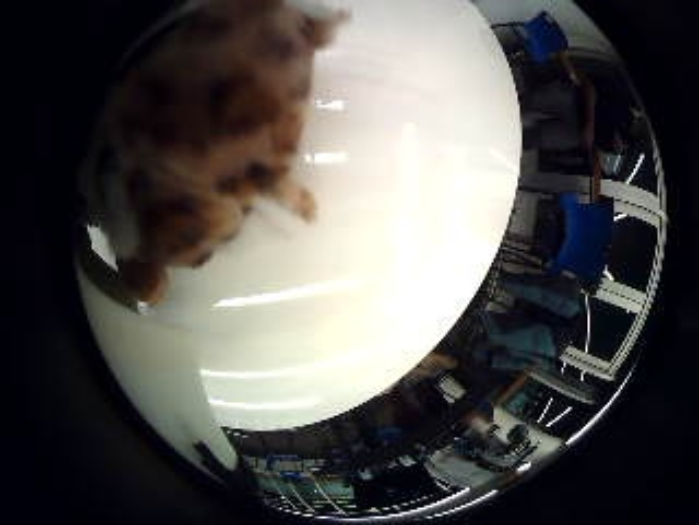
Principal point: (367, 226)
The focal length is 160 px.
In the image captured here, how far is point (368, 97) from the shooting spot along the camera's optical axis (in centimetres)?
7.4

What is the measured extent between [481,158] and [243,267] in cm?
18.6

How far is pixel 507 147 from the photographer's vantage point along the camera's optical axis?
0.145 m

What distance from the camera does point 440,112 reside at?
0.095m

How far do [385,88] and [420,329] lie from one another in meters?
0.178

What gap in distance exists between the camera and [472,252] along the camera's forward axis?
0.135 metres

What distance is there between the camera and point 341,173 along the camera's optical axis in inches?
3.01

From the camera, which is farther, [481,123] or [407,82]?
[481,123]

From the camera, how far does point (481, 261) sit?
0.147 metres

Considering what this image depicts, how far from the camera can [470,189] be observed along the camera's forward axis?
120mm

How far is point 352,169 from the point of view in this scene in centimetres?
7.8

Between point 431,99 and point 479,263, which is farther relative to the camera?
point 479,263

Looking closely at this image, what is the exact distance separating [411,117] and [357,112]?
3.5cm

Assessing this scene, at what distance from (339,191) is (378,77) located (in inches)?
2.82

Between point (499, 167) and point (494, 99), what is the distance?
8.4 centimetres

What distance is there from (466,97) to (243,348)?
0.811 ft

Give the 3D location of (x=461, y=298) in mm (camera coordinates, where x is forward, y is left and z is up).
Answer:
(142, -91, -75)

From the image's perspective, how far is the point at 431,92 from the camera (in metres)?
0.090

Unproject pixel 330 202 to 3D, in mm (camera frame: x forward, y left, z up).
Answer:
(76, 19, 10)

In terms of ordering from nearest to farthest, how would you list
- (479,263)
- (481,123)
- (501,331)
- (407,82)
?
(407,82), (481,123), (479,263), (501,331)

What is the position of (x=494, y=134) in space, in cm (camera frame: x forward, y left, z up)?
(12.9, -12.8, 9.2)

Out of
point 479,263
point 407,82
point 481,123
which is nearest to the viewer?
point 407,82
